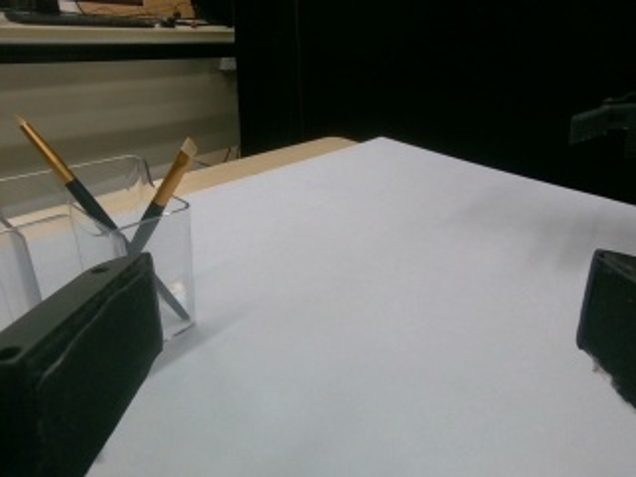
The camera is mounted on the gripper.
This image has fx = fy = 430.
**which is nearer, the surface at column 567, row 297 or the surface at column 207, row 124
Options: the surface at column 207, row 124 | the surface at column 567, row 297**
the surface at column 567, row 297

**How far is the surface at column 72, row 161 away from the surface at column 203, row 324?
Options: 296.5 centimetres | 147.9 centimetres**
147.9 centimetres

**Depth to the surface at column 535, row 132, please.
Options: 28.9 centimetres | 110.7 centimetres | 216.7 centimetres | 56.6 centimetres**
110.7 centimetres

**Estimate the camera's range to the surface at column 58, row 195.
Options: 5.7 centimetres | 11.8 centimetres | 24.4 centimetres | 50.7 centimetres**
24.4 centimetres

